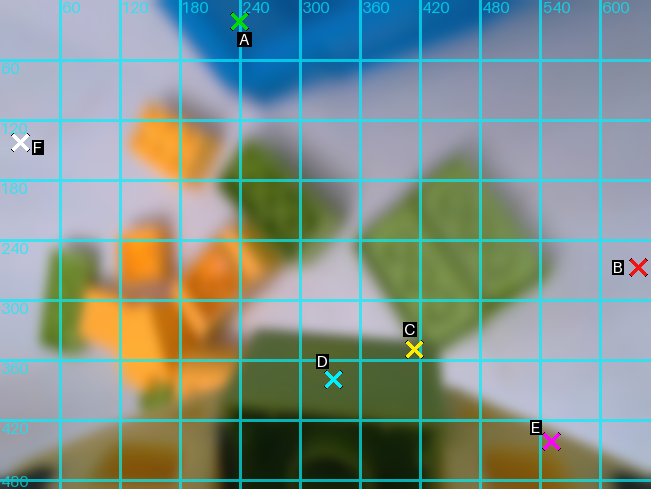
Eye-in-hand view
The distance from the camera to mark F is 37.2 centimeters.
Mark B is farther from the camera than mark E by 12.6 centimeters.
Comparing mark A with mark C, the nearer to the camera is mark C.
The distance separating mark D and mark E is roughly 3.2 centimeters.
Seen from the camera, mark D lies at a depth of 7.7 centimeters.
